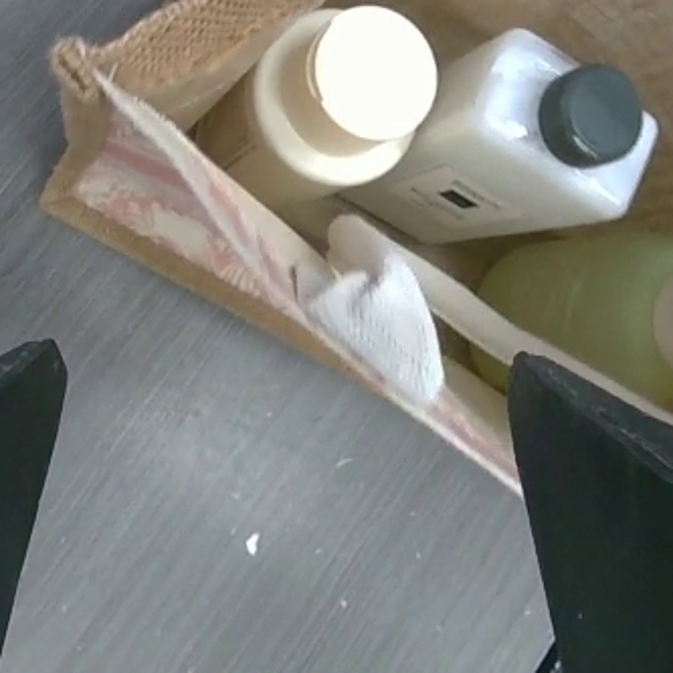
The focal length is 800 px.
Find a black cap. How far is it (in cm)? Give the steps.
Pixel: (589, 110)
Opposite edges: (540, 116), (641, 116)
Span in pixels = 641 - 540 = 101 px
True span ≈ 3.6 cm
Depth = focal length · true span / span in pixels = 800 · 3.6 / 101 = 28.5 cm
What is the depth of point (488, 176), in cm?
31.0
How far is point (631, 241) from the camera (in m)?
0.363
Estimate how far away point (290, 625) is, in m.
0.419
